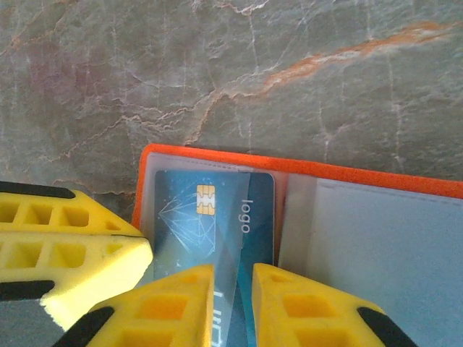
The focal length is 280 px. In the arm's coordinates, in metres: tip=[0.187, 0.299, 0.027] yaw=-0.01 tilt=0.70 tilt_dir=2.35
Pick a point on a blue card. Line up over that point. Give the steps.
Blue card: at (214, 215)
Spot straight below the gripper: (243, 272)
Offset right in the image: about -0.013 m
Offset up in the image: about 0.019 m
Image right, in the arm's axes = (cos(yaw), sin(yaw)) = (cos(-0.01), sin(-0.01)) = (1.000, -0.010)
Image up, in the arm's axes = (-sin(yaw), cos(yaw)) = (0.010, 1.000)
Move = offset right * image right + offset up * image up = -0.013 * (1.000, -0.010) + 0.019 * (0.010, 1.000) = (-0.013, 0.019) m
Goal = tip + move = (0.187, 0.299) + (-0.013, 0.019) = (0.174, 0.318) m
Distance to move = sqrt((-0.013)^2 + 0.019^2) = 0.023 m
Lined up before moving (within 0.02 m)? 0.023 >= 0.02, so no
